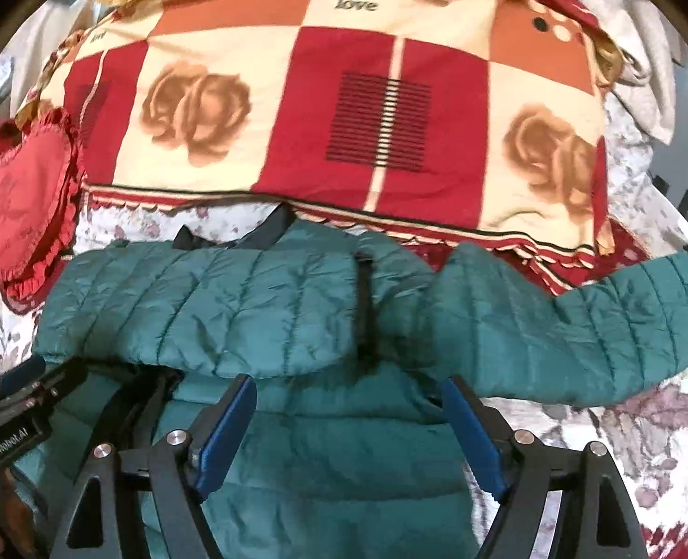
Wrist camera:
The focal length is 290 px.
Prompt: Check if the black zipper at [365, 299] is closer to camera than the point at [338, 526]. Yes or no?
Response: No.

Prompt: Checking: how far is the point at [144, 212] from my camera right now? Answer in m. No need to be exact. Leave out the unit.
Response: 0.35

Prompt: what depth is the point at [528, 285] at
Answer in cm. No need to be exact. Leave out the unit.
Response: 25

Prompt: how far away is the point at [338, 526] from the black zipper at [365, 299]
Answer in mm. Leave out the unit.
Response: 160

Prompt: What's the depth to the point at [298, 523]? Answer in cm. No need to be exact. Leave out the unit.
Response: 11

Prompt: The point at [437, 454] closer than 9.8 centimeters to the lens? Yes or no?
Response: No.

